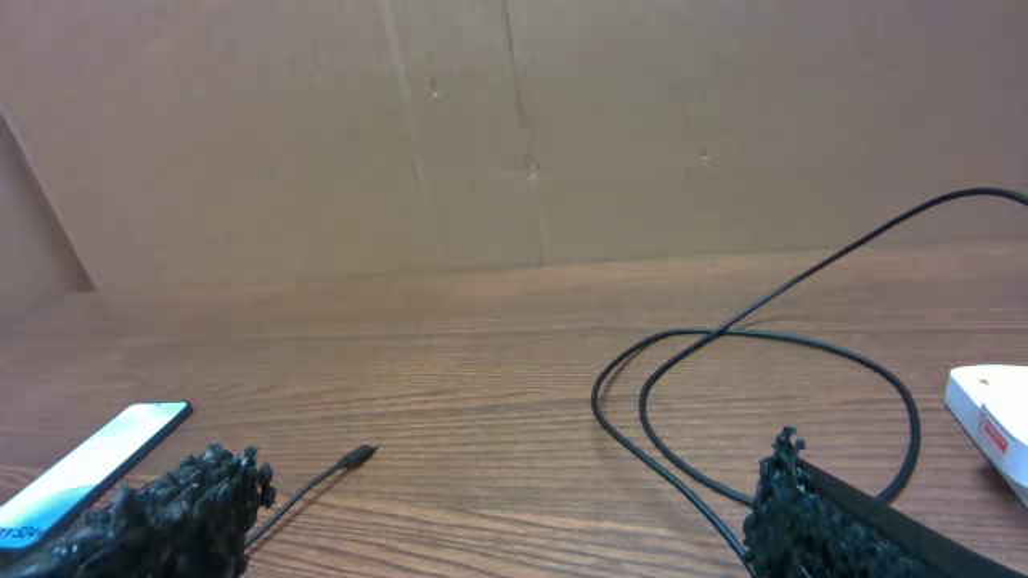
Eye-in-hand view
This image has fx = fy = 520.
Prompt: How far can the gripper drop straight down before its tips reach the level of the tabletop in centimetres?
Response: Approximately 18.7 centimeters

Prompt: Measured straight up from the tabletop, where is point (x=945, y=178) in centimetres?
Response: Approximately 6.5 centimeters

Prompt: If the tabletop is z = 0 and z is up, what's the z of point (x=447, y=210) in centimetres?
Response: Approximately 8.0 centimeters

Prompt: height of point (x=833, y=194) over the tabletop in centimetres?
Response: Approximately 5.8 centimeters

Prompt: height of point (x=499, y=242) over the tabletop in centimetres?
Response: Approximately 3.2 centimeters

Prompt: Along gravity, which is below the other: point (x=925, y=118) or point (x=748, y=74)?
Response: Point (x=925, y=118)

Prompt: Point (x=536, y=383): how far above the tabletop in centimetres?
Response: Approximately 0.0 centimeters

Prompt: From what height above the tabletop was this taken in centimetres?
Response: Approximately 25.7 centimeters

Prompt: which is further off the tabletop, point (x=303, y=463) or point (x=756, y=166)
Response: Point (x=756, y=166)

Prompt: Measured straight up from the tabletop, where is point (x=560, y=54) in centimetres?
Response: Approximately 23.6 centimeters

